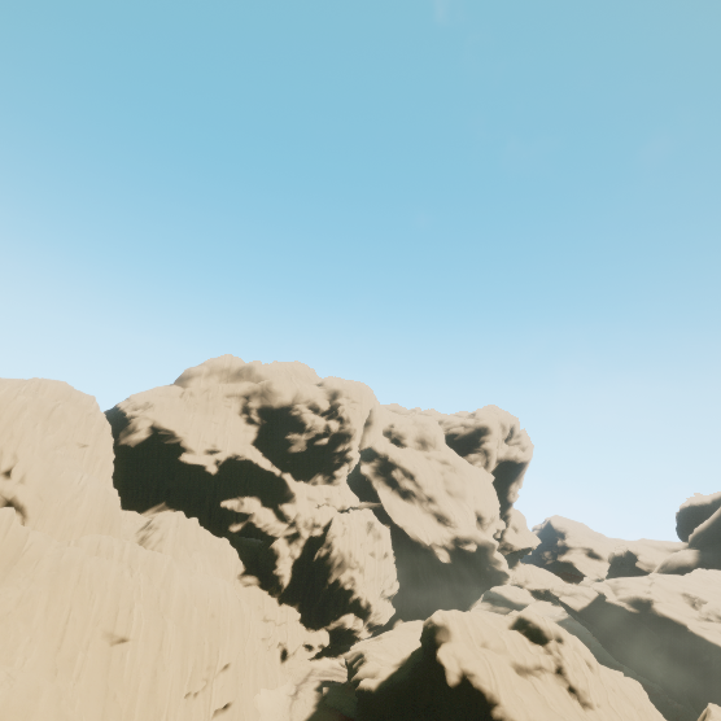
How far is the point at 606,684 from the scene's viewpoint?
1332 inches

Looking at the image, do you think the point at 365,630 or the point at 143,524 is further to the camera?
the point at 365,630

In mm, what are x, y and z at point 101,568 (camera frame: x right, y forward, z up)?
(-17353, 27138, -14056)

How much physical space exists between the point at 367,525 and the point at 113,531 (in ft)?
115

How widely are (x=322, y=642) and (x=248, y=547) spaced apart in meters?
14.8

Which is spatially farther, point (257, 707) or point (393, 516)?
point (393, 516)

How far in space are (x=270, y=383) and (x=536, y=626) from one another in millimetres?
49815

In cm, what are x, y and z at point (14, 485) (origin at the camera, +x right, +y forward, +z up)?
(-2801, 3250, -1030)

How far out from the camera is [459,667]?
30.4 meters

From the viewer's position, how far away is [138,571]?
29.6 m

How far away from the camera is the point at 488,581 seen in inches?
2633

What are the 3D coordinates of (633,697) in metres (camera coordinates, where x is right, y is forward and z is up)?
(22.12, 34.93, -27.60)

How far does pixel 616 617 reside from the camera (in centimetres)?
6010

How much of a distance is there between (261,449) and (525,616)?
1567 inches

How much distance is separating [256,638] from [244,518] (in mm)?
17411

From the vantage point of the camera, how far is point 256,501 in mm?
56350

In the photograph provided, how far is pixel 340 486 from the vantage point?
206 feet

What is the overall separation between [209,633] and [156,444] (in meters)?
29.7

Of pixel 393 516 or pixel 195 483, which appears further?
pixel 393 516

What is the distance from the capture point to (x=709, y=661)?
48.7 meters

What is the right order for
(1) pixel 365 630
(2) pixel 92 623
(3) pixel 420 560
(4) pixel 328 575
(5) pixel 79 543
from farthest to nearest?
(3) pixel 420 560 → (1) pixel 365 630 → (4) pixel 328 575 → (5) pixel 79 543 → (2) pixel 92 623

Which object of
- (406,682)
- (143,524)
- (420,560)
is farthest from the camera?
(420,560)

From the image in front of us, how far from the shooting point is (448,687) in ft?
101
